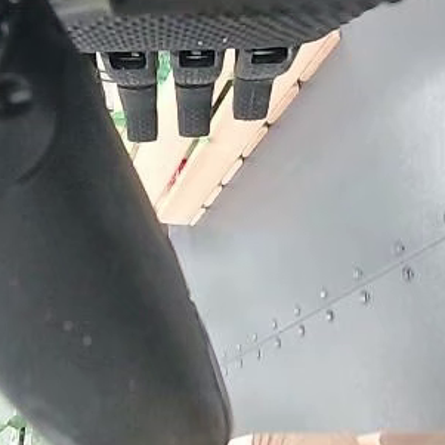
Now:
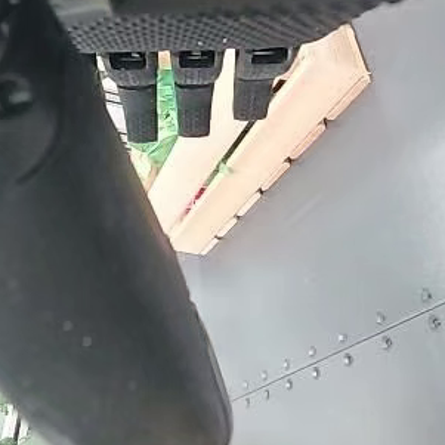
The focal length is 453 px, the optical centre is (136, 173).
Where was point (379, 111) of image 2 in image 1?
[349, 68]
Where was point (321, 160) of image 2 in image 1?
[297, 122]
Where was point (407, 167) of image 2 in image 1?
[378, 123]
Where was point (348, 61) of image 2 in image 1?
hidden
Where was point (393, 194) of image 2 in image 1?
[366, 151]
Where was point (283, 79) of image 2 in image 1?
hidden
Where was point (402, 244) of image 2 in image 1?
[376, 200]
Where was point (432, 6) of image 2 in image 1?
out of view
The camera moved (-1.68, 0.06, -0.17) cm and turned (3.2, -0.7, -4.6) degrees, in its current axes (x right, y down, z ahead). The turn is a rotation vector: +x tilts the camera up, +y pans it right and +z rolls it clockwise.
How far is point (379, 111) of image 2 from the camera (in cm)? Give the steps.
In image 1: (349, 68)
Lens distortion: small
With the camera's turn undone = (349, 68) rotated by (-3.2, 0.7, 4.6) degrees = (360, 111)
Parallax in x = 360 − 379 = -19 px
Pixels from centre = 360 − 136 = 224 px
Depth = (focal length × move right − pixels from centre × move ahead) / parallax = (453 × (-1.68) − 224 × (-0.17)) / (-19) = (-761.04 − (-38.08)) / (-19) = -722.96 / (-19) = 38.1 cm
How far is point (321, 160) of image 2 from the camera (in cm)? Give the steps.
In image 1: (297, 122)
Lens distortion: small
With the camera's turn undone = (297, 122) rotated by (-3.2, 0.7, 4.6) degrees = (305, 161)
Parallax in x = 305 − 321 = -16 px
Pixels from centre = 305 − 136 = 169 px
Depth = (focal length × move right − pixels from centre × move ahead) / parallax = (453 × (-1.68) − 169 × (-0.17)) / (-16) = (-761.04 − (-28.73)) / (-16) = -732.31 / (-16) = 45.8 cm
